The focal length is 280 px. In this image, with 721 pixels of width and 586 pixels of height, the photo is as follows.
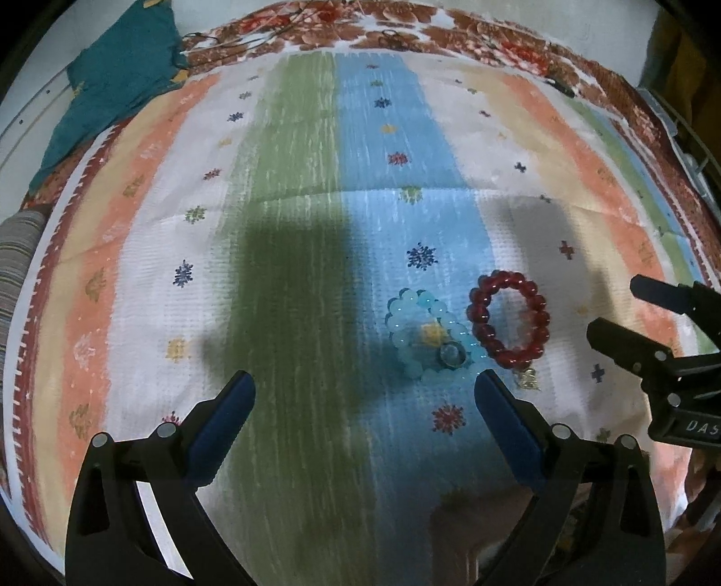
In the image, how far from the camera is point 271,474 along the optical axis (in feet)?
0.443

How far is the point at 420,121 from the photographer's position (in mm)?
270

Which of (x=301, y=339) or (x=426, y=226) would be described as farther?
(x=426, y=226)

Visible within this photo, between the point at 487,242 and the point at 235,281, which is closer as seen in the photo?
the point at 235,281

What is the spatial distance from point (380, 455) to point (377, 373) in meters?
0.052

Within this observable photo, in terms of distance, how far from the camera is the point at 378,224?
209mm

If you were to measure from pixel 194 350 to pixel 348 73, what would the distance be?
1.368 feet

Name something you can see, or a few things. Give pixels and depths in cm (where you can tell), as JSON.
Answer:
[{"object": "striped cushion", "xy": [17, 252]}, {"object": "pale blue bead bracelet", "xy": [400, 325]}, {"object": "dark red bead bracelet", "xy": [543, 315]}, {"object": "striped cloth", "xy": [315, 225], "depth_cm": 20.6}, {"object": "teal cloth", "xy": [112, 85]}, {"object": "small gold charm", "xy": [528, 377], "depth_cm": 16.8}]

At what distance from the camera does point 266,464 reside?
138 mm

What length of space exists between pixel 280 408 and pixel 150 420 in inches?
4.16

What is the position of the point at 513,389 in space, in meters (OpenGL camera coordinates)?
(0.102, -0.063, -0.165)

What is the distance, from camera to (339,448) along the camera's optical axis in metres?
0.146

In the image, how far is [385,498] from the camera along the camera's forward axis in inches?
5.28

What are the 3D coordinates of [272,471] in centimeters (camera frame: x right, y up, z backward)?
(-5.6, -10.4, -13.6)

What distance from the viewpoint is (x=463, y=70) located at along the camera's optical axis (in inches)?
13.99

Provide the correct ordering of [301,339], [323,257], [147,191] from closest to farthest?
[301,339] < [323,257] < [147,191]

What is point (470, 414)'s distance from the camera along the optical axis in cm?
16.0

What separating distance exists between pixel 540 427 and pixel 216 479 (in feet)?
0.586
